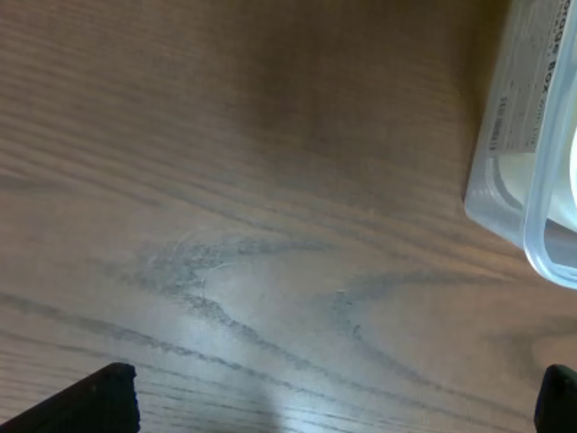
Query: How far is the spot at pixel (447, 404) from where the picture was taken?
Result: 10.6 in
Query: Can you tell how far the spot at pixel (372, 12) is from the camera?
Result: 9.5 in
Query: In this picture, how far from the camera is the spot at pixel (309, 51)?
Result: 9.6 in
Query: Depth reading at the spot at pixel (382, 212)?
Result: 10.0 in
Query: Tell me how far it is between the spot at pixel (309, 51) and the spot at pixel (447, 404).
Result: 8.5 in
Query: What is the distance between the camera and the spot at pixel (131, 276)?
Result: 10.2 in
Query: What is the depth value of the spot at pixel (258, 49)?
Result: 9.6 in
